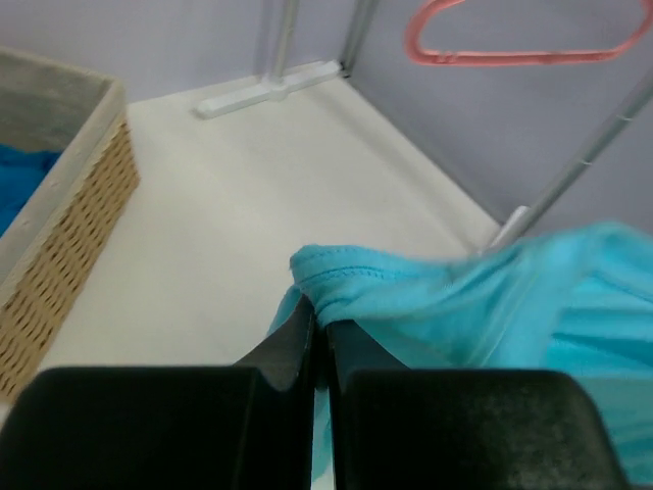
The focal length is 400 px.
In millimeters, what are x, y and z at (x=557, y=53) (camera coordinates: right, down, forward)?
(296, -252, 508)

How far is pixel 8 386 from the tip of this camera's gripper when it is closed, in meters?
0.429

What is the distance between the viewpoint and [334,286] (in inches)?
4.81

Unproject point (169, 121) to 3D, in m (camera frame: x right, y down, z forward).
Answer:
(-0.285, -0.228, 0.711)

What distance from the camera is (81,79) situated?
1.568 ft

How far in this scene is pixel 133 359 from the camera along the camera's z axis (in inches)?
18.73

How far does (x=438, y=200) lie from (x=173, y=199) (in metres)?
0.483

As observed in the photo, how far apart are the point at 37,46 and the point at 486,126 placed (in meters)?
0.772

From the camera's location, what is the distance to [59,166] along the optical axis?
1.283 feet

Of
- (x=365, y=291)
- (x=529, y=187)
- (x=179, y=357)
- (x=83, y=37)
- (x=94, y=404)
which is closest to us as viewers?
(x=94, y=404)

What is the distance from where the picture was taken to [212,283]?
0.558m

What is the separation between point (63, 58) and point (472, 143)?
74.9cm

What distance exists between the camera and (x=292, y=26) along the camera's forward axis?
0.717 m

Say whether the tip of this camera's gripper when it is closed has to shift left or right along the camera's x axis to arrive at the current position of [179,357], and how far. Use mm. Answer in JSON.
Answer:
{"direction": "left", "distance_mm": 183}

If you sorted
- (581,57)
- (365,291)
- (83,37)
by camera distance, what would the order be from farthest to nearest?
(83,37) > (581,57) > (365,291)

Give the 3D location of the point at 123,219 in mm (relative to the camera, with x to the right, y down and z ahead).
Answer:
(-299, -42, 579)

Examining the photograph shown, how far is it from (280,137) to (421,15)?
431 millimetres

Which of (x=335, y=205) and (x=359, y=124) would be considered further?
(x=359, y=124)

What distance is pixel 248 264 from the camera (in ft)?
1.934

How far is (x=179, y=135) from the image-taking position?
70.0 centimetres

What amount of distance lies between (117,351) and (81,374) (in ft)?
1.684

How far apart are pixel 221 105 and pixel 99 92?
11.03 inches

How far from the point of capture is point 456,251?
2.337ft

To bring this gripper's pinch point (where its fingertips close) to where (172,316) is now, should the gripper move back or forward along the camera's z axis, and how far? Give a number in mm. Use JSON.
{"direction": "forward", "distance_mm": 369}

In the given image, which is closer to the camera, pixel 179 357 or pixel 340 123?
pixel 179 357

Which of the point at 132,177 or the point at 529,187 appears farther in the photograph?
the point at 529,187

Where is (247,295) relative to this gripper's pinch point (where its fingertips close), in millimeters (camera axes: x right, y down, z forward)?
(-112, 47, 412)
